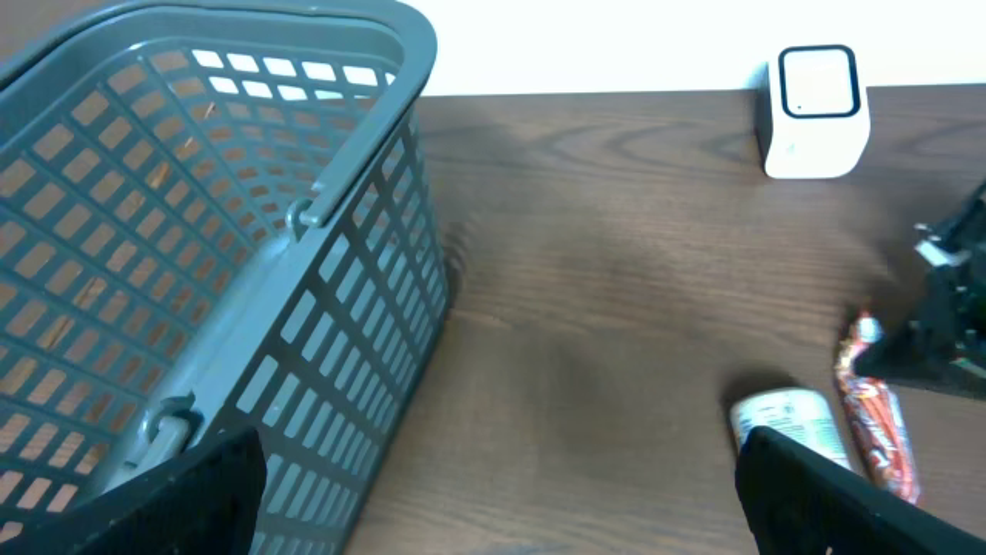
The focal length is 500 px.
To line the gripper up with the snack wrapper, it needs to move 298mm to the right.
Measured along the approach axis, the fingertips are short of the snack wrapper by 240mm.
